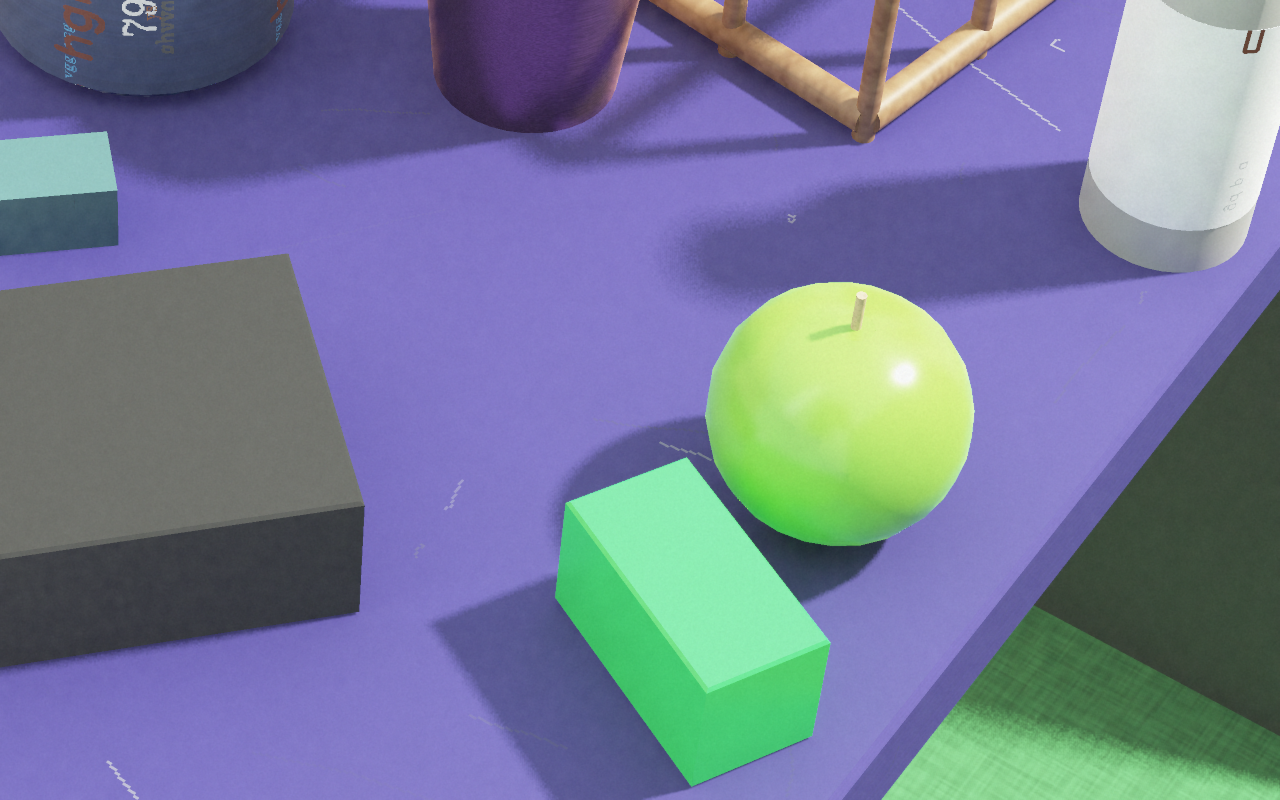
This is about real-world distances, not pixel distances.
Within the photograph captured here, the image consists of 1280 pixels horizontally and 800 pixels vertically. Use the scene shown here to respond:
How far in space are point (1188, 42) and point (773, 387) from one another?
14.5 centimetres

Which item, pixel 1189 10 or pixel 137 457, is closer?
pixel 137 457

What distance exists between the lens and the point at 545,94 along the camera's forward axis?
93.1cm

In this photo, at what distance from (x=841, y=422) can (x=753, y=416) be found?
0.069 ft

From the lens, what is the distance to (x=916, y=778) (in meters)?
1.982

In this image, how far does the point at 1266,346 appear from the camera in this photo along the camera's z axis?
1857 mm

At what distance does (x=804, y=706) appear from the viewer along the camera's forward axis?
800 mm

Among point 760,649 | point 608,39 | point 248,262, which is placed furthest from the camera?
point 608,39

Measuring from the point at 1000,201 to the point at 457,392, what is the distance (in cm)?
16.1

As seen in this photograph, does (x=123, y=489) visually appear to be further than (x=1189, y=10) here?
No

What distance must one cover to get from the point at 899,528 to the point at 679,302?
103 millimetres

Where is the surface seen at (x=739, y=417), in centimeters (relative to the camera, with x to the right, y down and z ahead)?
(2.3, 0.4, 82.2)

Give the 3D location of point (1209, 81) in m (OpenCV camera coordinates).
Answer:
(0.139, -0.078, 0.881)

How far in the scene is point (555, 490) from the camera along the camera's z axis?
33.70 inches

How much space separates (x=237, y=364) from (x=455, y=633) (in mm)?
79

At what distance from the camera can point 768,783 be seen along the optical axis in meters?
0.801

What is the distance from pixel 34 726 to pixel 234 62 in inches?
8.48

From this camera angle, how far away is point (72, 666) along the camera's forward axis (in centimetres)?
80.6

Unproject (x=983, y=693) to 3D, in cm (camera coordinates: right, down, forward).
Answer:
(19.4, 16.5, 202.8)

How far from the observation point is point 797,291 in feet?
2.742

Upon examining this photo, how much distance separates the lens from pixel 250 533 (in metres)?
0.793

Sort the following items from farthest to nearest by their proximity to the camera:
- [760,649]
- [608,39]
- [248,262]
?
[608,39]
[248,262]
[760,649]
